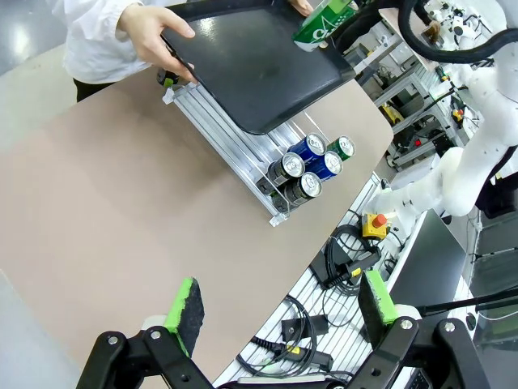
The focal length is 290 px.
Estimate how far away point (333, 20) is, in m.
0.427
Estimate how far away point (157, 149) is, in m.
0.567
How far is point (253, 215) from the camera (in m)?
0.628
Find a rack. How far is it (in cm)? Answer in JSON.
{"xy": [248, 153], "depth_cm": 66.4}
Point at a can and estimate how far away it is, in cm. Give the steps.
Pixel: (288, 168)
Edge pixels: (273, 163), (285, 182)
Span in pixels = sqrt((285 - 273)^2 + (182 - 163)^2) = 22 px
Actual span: about 4.5 cm
Depth = focal length * actual span / span in pixels = 290 * 4.5 / 22 = 59.3 cm
